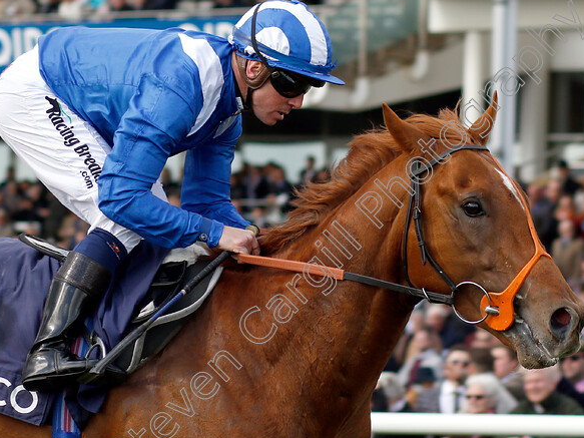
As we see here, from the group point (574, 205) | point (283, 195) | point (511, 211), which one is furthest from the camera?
point (283, 195)

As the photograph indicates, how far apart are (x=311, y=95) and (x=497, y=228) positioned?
59.1ft

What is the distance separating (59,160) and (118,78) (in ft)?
1.27

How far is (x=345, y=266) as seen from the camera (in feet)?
17.2

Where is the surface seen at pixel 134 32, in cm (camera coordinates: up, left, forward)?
(60, 51, 572)

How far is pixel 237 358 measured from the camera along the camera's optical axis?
5184 mm

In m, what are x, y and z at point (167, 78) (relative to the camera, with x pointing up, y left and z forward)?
(0.41, 0.36, 5.17)

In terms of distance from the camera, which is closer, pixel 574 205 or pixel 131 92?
pixel 131 92

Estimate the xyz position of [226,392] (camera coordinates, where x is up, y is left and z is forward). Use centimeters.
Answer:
(-50, 19, 507)

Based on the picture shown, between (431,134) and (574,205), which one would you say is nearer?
(431,134)

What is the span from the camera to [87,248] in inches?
206

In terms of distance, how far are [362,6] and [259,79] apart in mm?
16023

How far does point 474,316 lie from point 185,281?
40.7 inches

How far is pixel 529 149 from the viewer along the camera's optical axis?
84.1 ft

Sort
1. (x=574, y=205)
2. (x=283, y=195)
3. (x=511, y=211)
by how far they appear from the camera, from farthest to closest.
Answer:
(x=283, y=195) > (x=574, y=205) > (x=511, y=211)

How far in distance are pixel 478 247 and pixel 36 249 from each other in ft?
5.19

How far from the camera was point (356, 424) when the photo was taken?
5413 mm

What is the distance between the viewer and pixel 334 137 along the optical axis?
1104 inches

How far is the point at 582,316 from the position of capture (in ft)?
15.0

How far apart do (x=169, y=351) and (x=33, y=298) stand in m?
0.47

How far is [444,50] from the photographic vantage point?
23.5 meters

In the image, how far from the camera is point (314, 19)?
214 inches

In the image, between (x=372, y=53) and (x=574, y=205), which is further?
(x=372, y=53)
